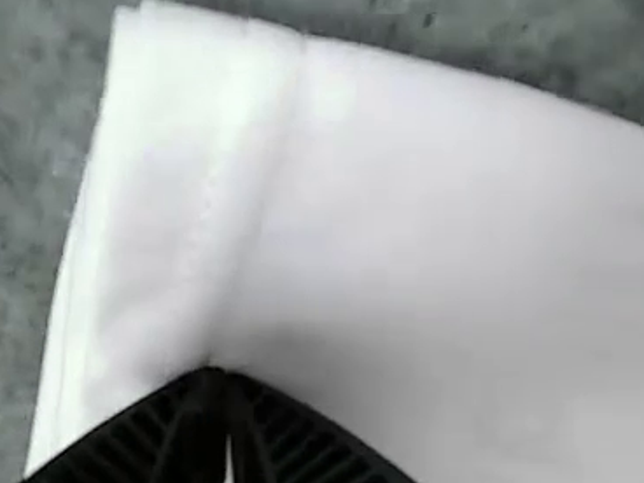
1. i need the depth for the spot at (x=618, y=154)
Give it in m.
0.113 m
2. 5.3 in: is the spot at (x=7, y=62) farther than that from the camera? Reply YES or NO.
NO
